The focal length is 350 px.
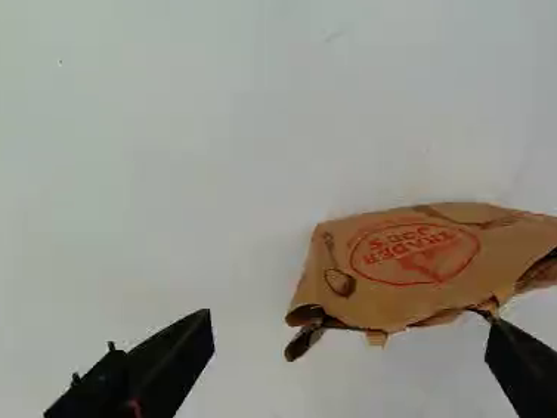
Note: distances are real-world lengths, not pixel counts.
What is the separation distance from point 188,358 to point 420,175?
59.8cm

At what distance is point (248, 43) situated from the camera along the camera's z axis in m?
0.746

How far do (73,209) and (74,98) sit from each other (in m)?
0.218

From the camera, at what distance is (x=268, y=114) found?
2.384 feet

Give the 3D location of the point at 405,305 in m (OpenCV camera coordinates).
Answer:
(0.139, 0.105, 0.366)

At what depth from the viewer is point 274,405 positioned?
0.676 m

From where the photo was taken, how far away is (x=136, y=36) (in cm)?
79.3

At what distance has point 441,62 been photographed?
0.666m

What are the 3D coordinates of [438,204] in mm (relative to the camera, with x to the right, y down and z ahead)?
(294, -11, 622)

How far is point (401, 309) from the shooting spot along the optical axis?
0.361 meters

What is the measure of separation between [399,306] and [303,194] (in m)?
0.368

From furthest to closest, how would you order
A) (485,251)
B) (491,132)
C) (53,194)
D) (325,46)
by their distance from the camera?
(53,194) > (325,46) > (491,132) > (485,251)

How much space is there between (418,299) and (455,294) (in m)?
0.040

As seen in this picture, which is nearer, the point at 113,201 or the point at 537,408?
the point at 537,408

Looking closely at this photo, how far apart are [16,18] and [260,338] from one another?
2.644 feet

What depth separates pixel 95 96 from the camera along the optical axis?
800mm

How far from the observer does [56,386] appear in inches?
30.19

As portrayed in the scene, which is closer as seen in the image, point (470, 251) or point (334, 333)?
point (470, 251)

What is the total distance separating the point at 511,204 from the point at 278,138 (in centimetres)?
47.1

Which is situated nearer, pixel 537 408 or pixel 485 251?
pixel 537 408

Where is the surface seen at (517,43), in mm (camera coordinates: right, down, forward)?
(456, -321, 637)

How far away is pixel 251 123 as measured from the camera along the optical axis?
2.400 feet

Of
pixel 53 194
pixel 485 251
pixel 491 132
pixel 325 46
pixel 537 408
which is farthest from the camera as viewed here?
pixel 53 194
